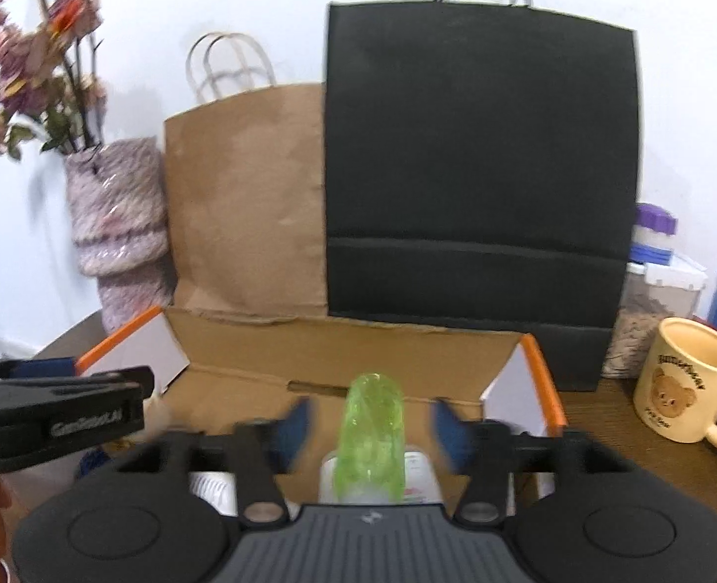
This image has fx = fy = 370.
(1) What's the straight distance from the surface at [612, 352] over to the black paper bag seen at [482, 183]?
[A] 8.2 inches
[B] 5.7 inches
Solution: A
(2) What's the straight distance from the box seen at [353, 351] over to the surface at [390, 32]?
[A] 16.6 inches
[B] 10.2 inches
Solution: B
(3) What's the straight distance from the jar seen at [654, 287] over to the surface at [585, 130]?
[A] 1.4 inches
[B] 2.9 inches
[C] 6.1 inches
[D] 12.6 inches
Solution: C
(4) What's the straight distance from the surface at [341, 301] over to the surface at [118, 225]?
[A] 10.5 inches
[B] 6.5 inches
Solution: A
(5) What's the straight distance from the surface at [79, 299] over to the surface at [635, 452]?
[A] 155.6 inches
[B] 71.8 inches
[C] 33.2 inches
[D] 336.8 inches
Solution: C
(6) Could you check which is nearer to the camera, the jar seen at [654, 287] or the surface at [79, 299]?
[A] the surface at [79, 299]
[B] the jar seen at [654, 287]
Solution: B
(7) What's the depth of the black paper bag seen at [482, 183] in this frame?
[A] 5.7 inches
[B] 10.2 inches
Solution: B
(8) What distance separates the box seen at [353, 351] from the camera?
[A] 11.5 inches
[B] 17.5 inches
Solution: A
